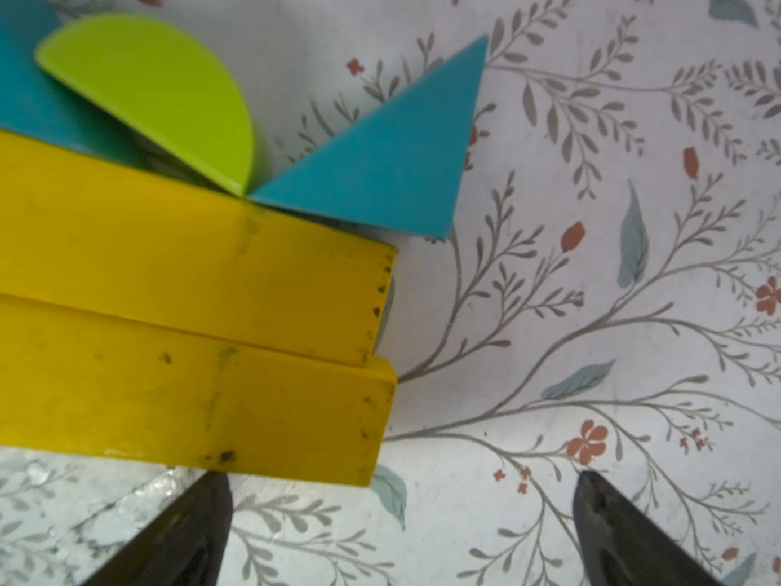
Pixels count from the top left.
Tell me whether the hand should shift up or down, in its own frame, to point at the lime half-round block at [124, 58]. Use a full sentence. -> To aim directly at the lime half-round block at [124, 58], the end effector must shift, in its own frame, up.
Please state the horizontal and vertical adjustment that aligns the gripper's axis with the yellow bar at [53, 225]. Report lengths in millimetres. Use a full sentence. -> To line the gripper up with the yellow bar at [53, 225] in its own frame, it should move 72 mm left and 63 mm up.
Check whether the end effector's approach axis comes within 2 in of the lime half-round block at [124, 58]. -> no
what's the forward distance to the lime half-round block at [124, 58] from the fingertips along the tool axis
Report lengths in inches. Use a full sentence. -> In the gripper's forward direction, the gap from the tips to the lime half-round block at [124, 58] measures 0.4 in.
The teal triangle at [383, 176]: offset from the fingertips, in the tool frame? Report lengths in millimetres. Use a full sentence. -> The hand-frame displacement from the fingertips to the teal triangle at [383, 176] is 5 mm left, 71 mm up and 14 mm forward.
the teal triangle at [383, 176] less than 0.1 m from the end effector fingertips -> yes
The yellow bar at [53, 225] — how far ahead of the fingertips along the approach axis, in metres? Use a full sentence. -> The along-axis distance from the fingertips to the yellow bar at [53, 225] works out to 0.009 m.
